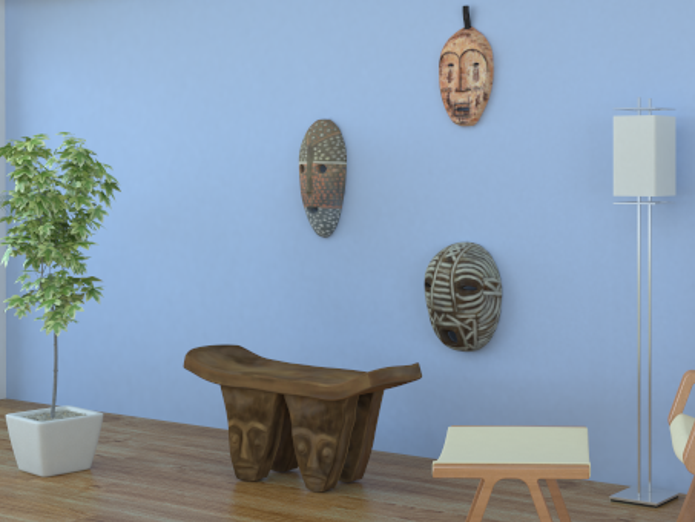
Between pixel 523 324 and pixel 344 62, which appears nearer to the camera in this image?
pixel 523 324

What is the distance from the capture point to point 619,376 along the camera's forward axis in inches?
210

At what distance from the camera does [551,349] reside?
18.1ft

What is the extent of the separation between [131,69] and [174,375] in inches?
60.9

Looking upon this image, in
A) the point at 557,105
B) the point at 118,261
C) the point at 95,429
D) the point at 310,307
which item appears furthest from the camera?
the point at 118,261

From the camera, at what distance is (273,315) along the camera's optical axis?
648cm

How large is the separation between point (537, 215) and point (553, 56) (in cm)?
66

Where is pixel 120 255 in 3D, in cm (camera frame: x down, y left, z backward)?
(-3, 114, -712)

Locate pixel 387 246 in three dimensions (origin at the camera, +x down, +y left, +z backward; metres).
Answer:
(-0.07, -0.18, -6.04)

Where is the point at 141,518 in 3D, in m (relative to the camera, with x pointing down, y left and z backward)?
(0.92, 0.73, -5.08)

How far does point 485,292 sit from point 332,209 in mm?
915

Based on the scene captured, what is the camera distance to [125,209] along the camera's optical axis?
7079 mm

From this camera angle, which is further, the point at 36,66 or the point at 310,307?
the point at 36,66

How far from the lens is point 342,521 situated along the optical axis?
4950mm

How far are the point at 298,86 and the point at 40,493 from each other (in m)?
2.10

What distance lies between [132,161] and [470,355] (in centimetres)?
221

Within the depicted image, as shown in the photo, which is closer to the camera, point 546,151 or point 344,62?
point 546,151

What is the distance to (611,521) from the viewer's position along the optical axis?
483 cm

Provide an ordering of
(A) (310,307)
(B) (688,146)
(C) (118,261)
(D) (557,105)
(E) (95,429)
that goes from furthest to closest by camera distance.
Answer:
(C) (118,261) > (A) (310,307) > (E) (95,429) > (D) (557,105) > (B) (688,146)

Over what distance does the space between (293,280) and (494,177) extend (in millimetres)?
1210

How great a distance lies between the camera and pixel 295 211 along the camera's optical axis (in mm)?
6362

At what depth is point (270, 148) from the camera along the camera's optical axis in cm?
644

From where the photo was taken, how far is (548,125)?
216 inches
